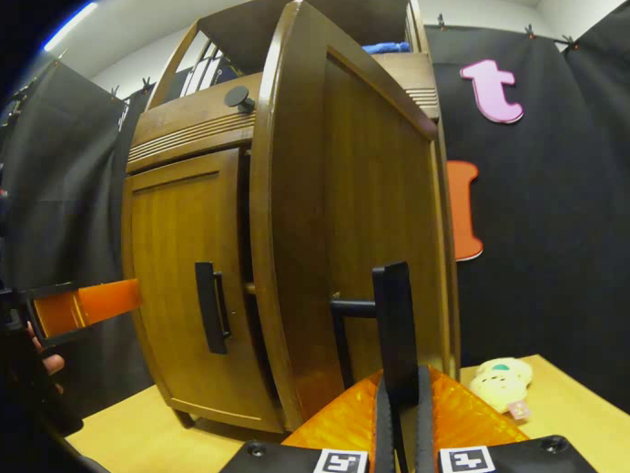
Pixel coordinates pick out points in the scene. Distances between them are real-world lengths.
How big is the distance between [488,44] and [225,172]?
1084mm

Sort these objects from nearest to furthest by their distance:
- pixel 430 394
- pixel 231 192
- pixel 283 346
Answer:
pixel 430 394
pixel 283 346
pixel 231 192

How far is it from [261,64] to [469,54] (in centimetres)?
74.0

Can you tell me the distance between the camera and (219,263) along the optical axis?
1.376 ft

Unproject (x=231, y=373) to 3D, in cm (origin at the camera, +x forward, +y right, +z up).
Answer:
(41.8, -15.2, -24.3)

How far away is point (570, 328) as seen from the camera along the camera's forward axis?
1.932 ft

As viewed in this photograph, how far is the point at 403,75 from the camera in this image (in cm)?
36.2

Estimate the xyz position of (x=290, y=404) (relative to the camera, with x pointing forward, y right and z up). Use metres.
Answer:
(0.125, -0.019, -0.094)

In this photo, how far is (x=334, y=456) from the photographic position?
62 millimetres

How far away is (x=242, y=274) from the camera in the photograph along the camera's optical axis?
417 mm

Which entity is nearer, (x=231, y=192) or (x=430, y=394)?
(x=430, y=394)

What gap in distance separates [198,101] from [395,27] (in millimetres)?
631

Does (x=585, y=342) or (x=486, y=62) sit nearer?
(x=585, y=342)

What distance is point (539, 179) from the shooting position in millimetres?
659

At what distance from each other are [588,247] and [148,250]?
1105mm

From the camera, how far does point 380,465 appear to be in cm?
5.8

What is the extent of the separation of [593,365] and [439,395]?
0.997 m

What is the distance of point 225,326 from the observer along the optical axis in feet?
1.349

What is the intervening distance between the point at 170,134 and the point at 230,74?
0.936 ft

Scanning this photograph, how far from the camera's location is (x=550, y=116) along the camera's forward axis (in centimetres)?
64.4

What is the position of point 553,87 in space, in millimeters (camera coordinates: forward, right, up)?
(639, 777, 625)

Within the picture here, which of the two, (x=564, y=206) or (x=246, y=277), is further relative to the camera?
(x=564, y=206)

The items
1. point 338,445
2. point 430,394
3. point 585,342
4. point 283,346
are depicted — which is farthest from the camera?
point 585,342
